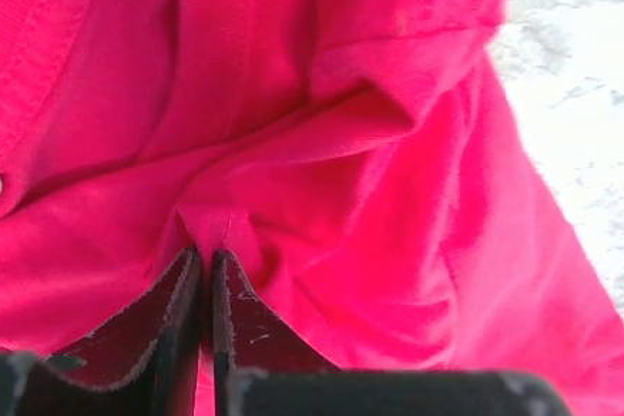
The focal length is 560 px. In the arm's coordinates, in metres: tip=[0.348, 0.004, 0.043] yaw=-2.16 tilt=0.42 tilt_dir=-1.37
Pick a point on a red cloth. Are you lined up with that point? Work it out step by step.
Red cloth: pixel (211, 47)
Spot straight below the gripper: (202, 246)
Gap right in the picture ≈ 0.008 m
Gap up in the picture ≈ 0.050 m
Picture right, in the arm's axes = (cos(yaw), sin(yaw)) = (cos(-2.16), sin(-2.16)) = (-0.556, -0.831)
Picture up, in the arm's axes = (-sin(yaw), cos(yaw)) = (0.831, -0.556)
Move = gap right × picture right + gap up × picture up = 0.008 × (-0.556, -0.831) + 0.050 × (0.831, -0.556) = (0.037, -0.034) m
New position = tip + move = (0.348, 0.004) + (0.037, -0.034) = (0.385, -0.030) m
Distance to move = √(0.037² + (-0.034)²) = 0.050 m
Lined up (within 0.02 m)? 0.050 ≥ 0.02, so no
